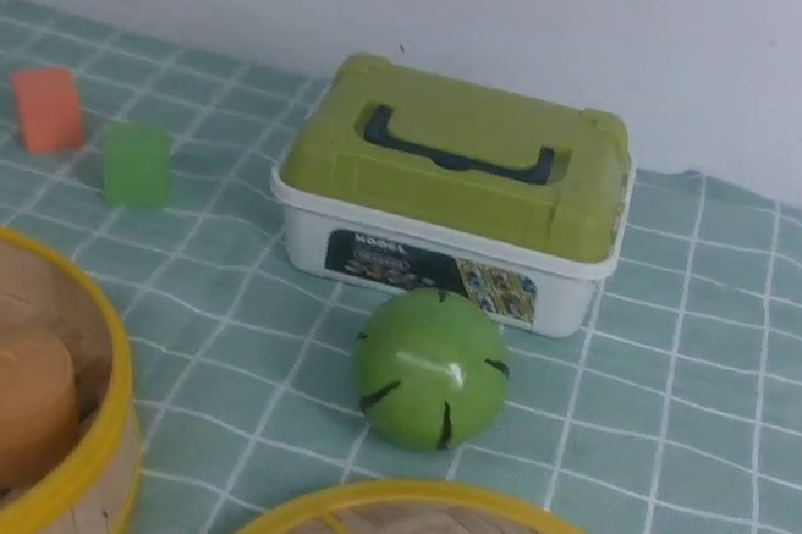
<question>Could you tell me how long the lid seen at x=450, y=153 is in the real world?
A: 7.1 inches
B: 4.1 inches</question>
<answer>A</answer>
